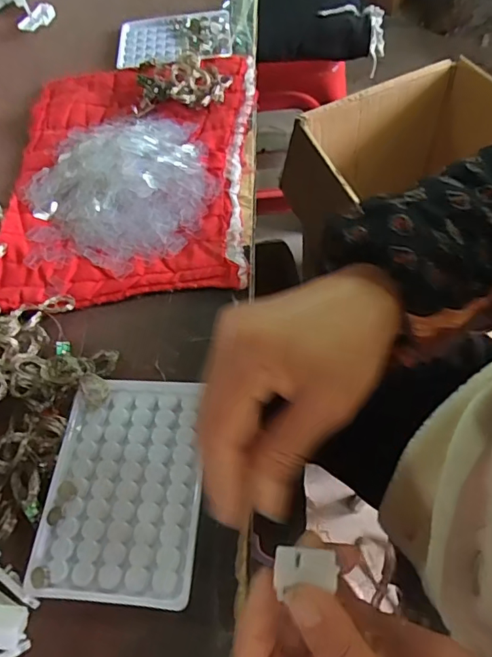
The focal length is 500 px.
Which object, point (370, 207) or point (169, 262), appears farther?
point (169, 262)

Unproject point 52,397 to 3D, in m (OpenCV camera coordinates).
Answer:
(-0.137, 0.048, 0.356)

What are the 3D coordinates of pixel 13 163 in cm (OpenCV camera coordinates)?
(-23.2, -16.5, 49.5)

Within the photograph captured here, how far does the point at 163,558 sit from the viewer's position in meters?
0.289

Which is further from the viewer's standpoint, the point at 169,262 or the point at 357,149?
the point at 357,149

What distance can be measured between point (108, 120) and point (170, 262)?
0.204 m

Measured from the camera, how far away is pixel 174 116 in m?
0.500

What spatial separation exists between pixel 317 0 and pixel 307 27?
0.227ft

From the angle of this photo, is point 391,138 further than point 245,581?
Yes

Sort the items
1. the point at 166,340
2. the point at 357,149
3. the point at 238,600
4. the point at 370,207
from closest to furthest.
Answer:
the point at 370,207 < the point at 238,600 < the point at 166,340 < the point at 357,149

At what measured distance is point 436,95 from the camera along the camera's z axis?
908 millimetres

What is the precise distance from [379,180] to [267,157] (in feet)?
1.602

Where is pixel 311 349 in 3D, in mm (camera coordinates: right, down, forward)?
(29, 9, 220)

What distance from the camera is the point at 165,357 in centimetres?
37.3

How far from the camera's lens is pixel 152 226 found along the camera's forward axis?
1.399 ft

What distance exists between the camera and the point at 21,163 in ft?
1.616

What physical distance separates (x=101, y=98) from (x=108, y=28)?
16.8cm

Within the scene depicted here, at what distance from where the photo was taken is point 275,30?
90.3cm

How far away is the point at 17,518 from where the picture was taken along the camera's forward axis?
316 millimetres

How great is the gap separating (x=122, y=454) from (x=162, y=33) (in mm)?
504

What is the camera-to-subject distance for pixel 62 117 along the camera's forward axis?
1.679ft

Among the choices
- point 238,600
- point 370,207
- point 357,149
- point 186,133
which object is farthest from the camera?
point 357,149

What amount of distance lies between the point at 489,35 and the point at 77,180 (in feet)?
5.457
